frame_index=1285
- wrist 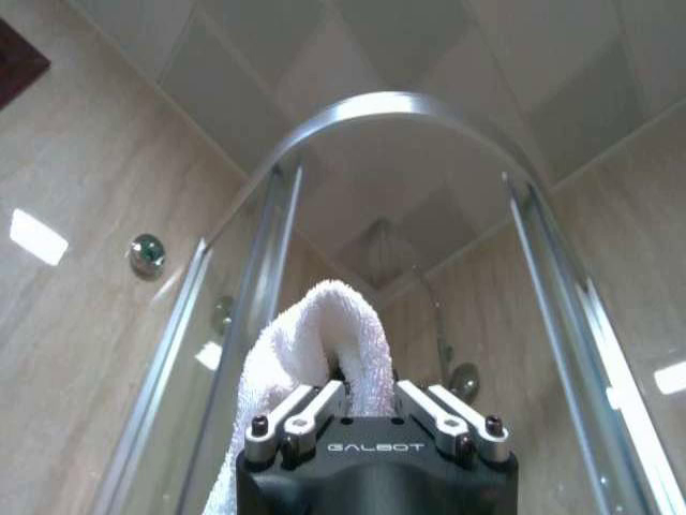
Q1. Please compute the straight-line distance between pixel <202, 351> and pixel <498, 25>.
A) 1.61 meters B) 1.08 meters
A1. B

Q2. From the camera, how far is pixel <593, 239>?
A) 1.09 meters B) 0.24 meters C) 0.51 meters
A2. A

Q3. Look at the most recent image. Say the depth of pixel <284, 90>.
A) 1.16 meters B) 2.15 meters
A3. A

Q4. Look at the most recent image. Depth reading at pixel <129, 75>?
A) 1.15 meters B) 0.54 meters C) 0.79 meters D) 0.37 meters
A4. A

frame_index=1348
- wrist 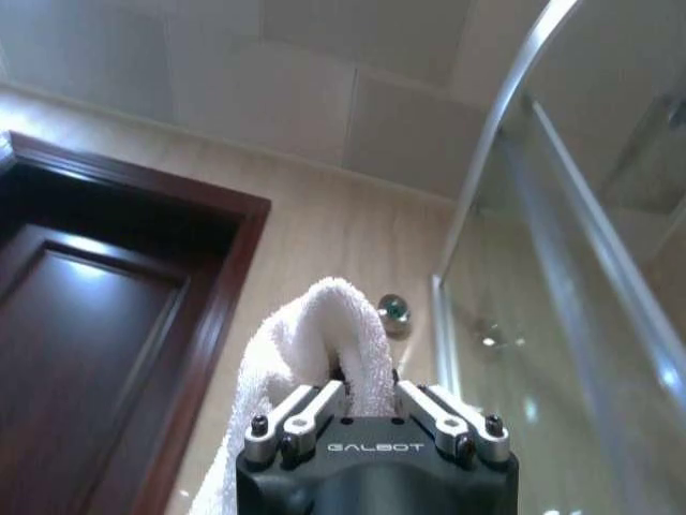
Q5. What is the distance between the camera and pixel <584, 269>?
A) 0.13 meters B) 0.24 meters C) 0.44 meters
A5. C

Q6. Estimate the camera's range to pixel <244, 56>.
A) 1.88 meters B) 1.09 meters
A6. B

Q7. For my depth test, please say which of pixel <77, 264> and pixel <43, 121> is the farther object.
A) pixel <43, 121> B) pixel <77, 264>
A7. A

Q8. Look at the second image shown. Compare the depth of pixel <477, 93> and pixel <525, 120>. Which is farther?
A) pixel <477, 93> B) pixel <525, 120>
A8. A

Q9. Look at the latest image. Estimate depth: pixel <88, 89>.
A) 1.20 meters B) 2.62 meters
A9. A

